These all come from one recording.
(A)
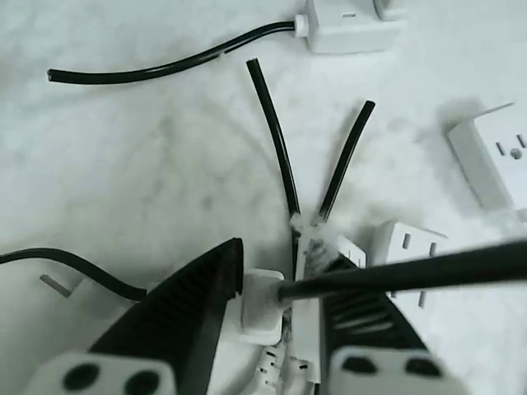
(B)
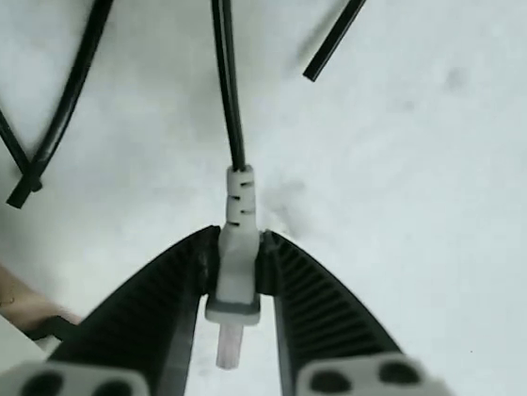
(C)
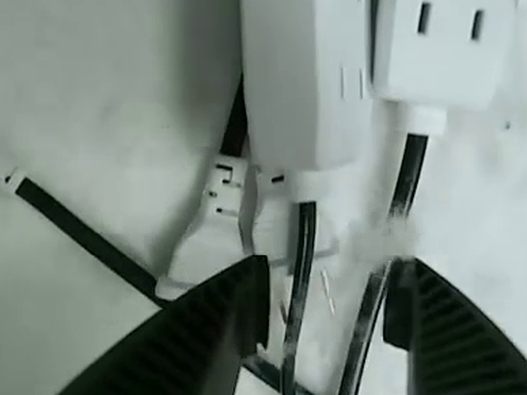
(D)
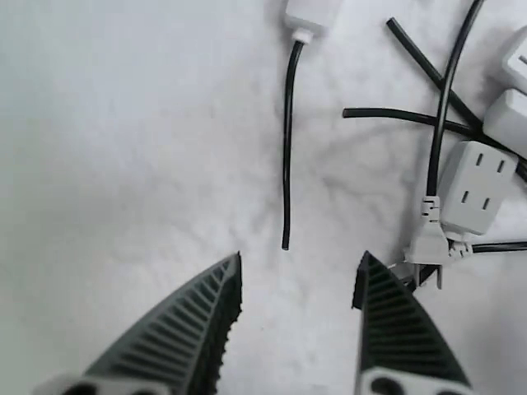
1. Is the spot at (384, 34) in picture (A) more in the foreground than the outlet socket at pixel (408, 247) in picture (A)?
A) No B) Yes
A
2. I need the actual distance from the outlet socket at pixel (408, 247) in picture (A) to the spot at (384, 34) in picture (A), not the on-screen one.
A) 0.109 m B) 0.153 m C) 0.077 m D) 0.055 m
A
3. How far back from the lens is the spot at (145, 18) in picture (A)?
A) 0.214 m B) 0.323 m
A
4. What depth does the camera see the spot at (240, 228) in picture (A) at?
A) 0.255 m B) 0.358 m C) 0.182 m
C
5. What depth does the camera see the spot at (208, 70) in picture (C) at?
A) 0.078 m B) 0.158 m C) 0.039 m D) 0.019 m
B
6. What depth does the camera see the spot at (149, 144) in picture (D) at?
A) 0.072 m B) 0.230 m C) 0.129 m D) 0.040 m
B
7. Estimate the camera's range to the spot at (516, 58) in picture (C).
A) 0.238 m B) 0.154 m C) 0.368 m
B
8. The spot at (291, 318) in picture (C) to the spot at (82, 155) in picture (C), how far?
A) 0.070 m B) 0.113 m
A
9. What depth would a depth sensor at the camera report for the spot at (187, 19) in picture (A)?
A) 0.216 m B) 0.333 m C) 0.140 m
A
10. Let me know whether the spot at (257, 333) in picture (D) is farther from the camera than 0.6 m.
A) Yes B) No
B
